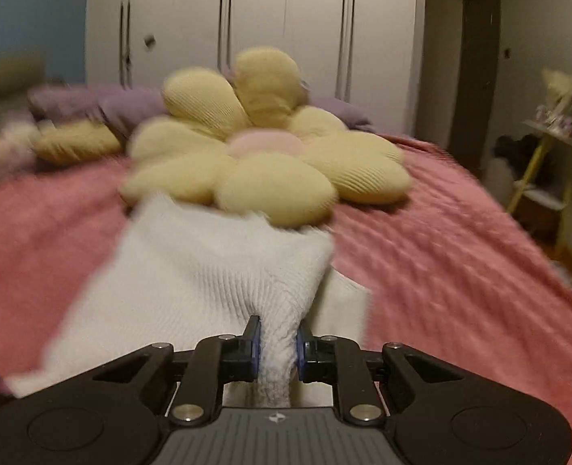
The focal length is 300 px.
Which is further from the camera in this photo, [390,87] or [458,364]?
[390,87]

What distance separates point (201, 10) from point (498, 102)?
264.7cm

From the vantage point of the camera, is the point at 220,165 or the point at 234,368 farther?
the point at 220,165

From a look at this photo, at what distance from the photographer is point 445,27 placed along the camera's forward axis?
8.710 feet

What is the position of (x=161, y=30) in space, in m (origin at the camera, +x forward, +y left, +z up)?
(1.700, 0.883, 1.493)

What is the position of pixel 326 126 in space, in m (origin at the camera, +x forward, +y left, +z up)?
(0.670, -0.094, 0.248)

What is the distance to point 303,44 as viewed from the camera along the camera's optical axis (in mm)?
1710

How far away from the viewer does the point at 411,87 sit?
1.754m

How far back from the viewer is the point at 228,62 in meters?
1.809

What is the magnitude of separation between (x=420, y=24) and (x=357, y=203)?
75.71 inches

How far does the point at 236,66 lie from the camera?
58.0 centimetres

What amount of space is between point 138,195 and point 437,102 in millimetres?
3825

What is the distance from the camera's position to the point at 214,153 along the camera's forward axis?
0.478 m

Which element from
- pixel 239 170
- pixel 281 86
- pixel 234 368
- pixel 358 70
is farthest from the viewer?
pixel 358 70

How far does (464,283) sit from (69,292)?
0.414 meters

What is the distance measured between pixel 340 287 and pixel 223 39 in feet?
6.828

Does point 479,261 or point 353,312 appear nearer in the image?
point 353,312

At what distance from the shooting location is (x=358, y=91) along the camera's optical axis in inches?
71.67

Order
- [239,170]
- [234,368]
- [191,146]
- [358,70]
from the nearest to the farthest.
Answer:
[234,368]
[239,170]
[191,146]
[358,70]

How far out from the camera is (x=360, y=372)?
7.2 centimetres

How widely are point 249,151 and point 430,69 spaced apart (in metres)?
3.584

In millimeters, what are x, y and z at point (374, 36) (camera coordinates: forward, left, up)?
(1618, -585, 1298)

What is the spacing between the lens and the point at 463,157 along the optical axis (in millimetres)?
2932
